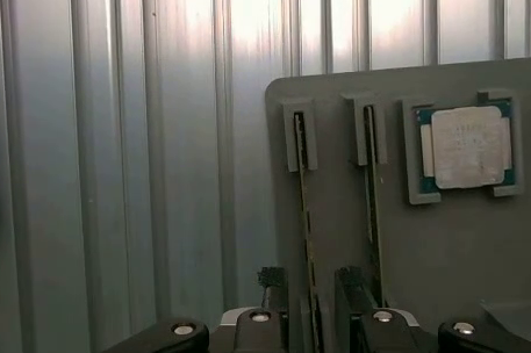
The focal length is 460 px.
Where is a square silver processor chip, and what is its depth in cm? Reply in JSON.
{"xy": [471, 144], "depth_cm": 24.6}
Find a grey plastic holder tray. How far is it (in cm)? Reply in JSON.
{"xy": [460, 249], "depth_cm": 26.1}
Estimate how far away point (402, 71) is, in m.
0.26
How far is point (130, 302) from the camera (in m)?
0.27
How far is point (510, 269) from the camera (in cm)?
26.4
